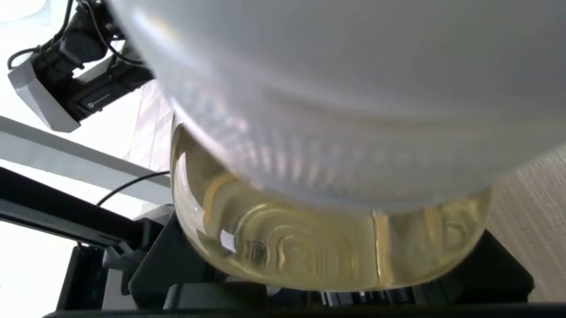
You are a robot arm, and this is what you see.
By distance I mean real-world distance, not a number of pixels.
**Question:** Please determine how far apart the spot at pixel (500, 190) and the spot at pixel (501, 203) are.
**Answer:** Approximately 1.4 cm.

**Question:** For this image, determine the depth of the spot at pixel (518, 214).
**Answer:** 28.6 cm.

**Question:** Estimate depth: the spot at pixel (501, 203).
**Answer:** Estimated at 29.8 cm.

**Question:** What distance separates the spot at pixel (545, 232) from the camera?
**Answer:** I'd estimate 26.8 cm.

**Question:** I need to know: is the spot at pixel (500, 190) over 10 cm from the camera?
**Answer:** Yes

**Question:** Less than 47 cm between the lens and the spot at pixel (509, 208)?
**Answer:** Yes

